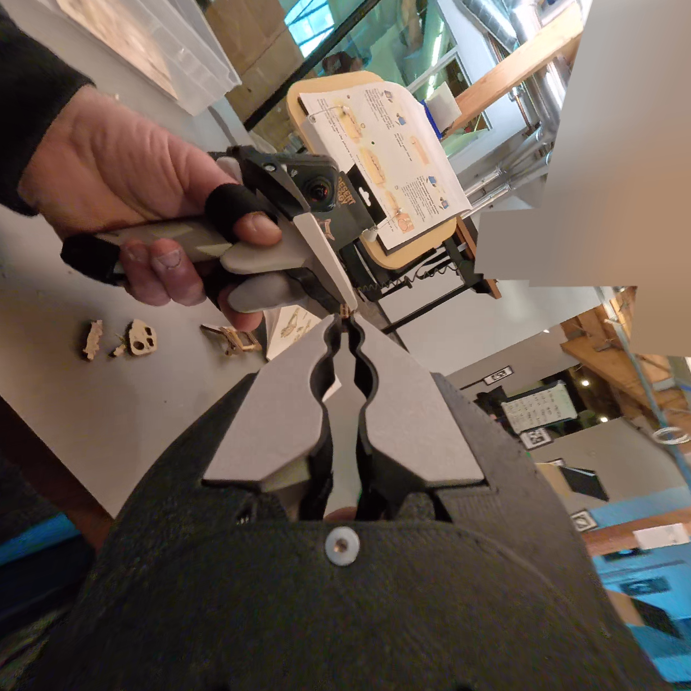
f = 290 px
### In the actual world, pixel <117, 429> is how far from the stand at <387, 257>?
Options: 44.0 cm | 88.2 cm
44.0 cm

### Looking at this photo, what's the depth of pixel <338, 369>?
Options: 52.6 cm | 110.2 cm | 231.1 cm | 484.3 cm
52.6 cm

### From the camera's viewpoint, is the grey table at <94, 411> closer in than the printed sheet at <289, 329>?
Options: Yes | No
Yes

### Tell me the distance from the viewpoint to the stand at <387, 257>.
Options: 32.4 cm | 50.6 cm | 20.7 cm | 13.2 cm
50.6 cm

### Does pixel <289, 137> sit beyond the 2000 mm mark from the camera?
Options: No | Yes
Yes

